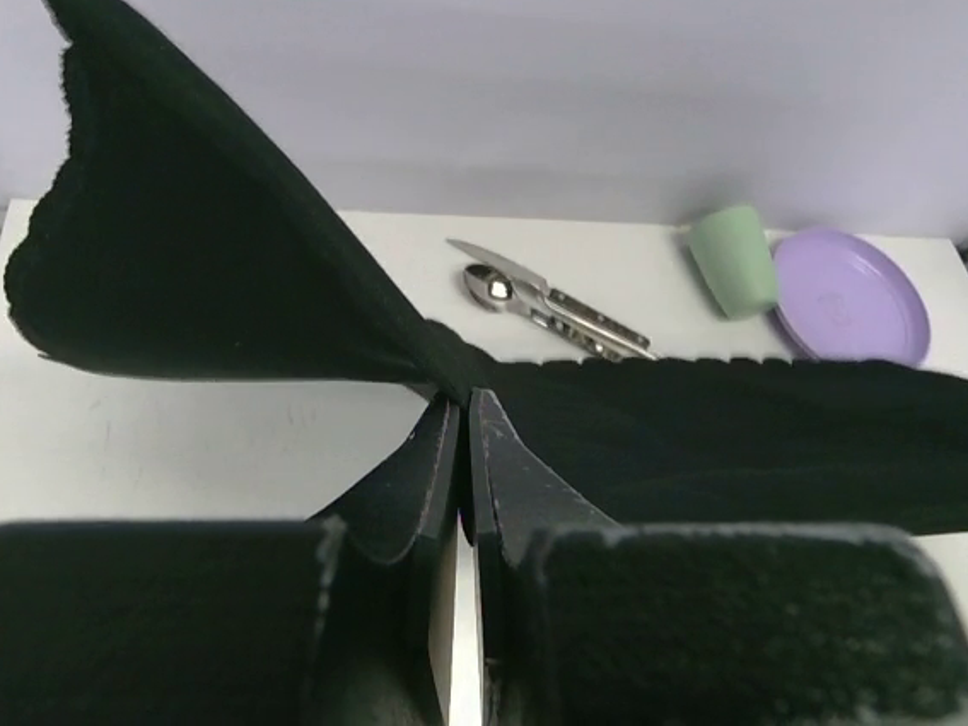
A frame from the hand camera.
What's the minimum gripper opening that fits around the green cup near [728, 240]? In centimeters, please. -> 7.0 cm, roughly.
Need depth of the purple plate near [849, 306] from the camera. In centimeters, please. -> 77.0 cm or so.
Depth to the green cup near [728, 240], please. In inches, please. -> It's roughly 27.7 in from the lens.
